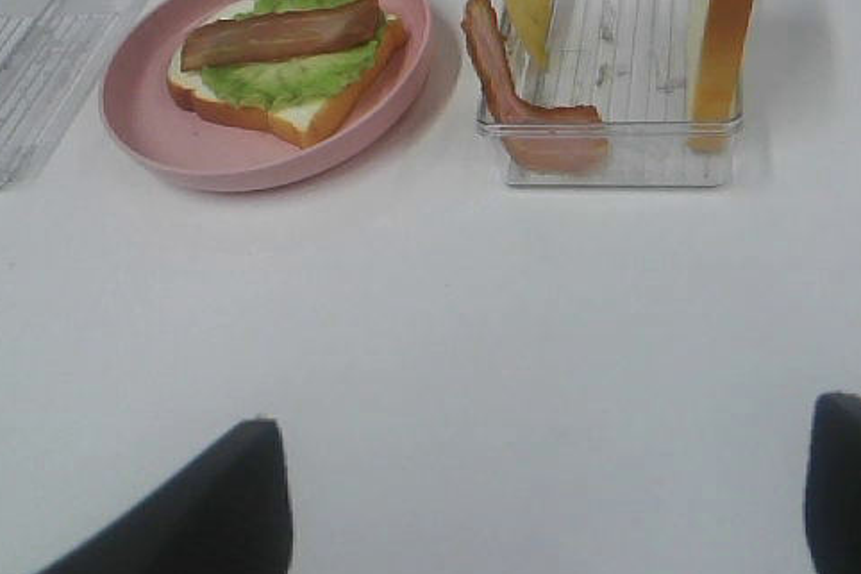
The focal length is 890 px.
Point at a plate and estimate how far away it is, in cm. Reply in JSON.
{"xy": [199, 154], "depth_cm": 52.7}
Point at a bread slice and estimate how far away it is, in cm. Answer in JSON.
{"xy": [309, 122], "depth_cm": 50.6}
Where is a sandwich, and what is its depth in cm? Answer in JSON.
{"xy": [283, 65], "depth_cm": 53.4}
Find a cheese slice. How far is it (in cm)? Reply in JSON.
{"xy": [527, 0], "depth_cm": 53.5}
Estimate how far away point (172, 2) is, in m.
0.60
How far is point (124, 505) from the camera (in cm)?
39.3
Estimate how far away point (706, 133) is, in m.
0.43
